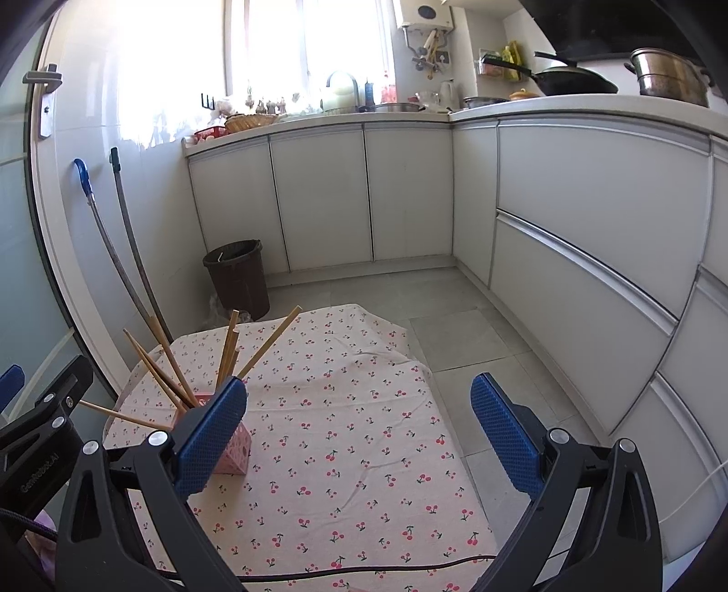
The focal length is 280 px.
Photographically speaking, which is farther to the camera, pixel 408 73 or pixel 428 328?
pixel 408 73

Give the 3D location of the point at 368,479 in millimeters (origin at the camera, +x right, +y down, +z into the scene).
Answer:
(12, 225, 303)

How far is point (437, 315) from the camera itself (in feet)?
3.491

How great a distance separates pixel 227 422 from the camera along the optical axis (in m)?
0.089

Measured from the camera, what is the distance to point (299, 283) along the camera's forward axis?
4.476 feet

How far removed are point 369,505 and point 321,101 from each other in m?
1.834

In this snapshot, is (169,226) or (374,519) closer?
(374,519)

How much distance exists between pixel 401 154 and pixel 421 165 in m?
0.099

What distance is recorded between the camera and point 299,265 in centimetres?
130.9

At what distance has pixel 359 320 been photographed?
23.60 inches

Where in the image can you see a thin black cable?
(318,574)

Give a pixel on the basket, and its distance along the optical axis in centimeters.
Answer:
(236, 451), 30.4 centimeters

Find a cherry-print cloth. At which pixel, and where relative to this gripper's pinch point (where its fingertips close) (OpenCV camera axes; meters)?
[345,437], offset (-0.020, 0.156, 0.234)

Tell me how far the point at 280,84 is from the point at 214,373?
1.765 m

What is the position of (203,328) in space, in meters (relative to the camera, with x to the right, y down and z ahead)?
(-0.651, 0.115, 1.044)

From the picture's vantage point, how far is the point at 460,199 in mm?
1137

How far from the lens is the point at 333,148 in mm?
1053

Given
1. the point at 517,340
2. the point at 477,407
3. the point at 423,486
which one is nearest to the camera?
the point at 477,407

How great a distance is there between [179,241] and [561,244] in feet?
4.310

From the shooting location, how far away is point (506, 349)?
2.778ft
